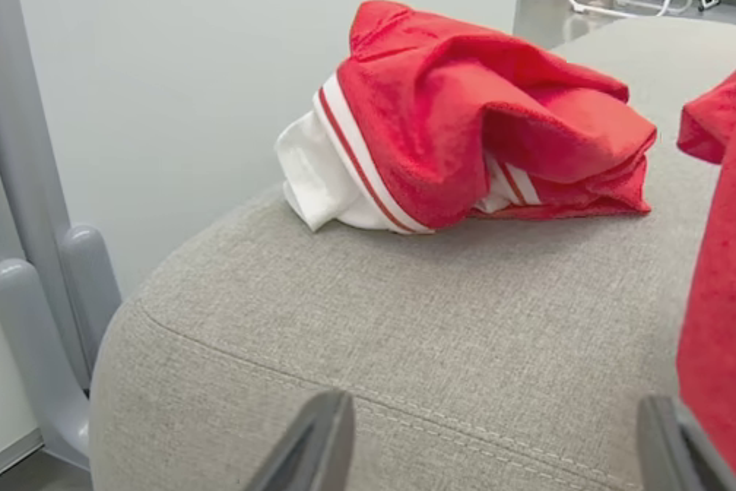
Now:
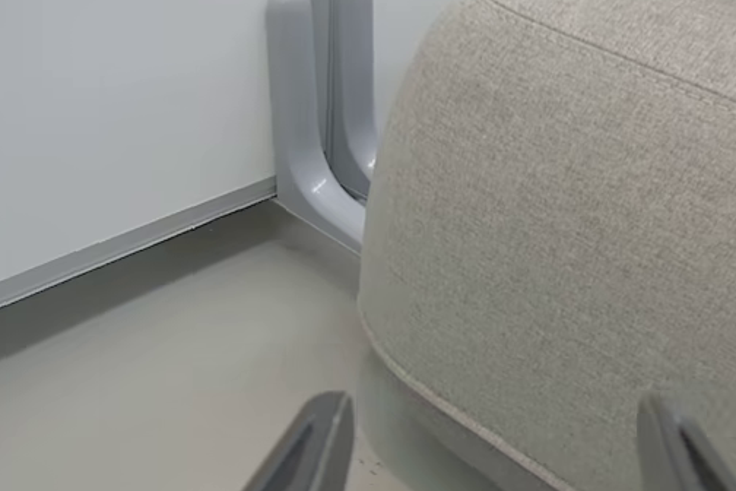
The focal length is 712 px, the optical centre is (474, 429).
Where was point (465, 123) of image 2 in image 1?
[140, 427]
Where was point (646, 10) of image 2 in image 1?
[267, 315]
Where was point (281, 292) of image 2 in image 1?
out of view
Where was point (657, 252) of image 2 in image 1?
out of view
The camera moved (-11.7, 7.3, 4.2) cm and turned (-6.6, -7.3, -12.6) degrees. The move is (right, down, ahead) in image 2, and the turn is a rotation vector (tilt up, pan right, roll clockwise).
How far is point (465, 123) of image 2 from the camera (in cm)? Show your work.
Match in image 1: (140, 427)
Lens distortion: small
Corrected for the turn = (140, 427) rotated by (6.6, 7.3, 12.6) degrees = (258, 287)
Disparity in x = 258 - 465 = -207 px
Pixels from centre = 258 - 474 = -216 px
Depth = (focal length * move right - pixels from centre * move ahead) / disparity = (712 * (-11.7) - (-216) * 4.2) / (-207) = (-8330.4 - (-907.2)) / (-207) = -7423.2 / (-207) = 35.9 cm
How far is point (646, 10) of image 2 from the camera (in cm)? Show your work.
Match in image 1: (267, 315)
Lens distortion: small
Corrected for the turn = (267, 315) rotated by (6.6, 7.3, 12.6) degrees = (396, 201)
Disparity in x = 396 - 646 = -250 px
Pixels from centre = 396 - 474 = -78 px
Depth = (focal length * move right - pixels from centre * move ahead) / disparity = (712 * (-11.7) - (-78) * 4.2) / (-250) = (-8330.4 - (-327.6)) / (-250) = -8002.8 / (-250) = 32.0 cm
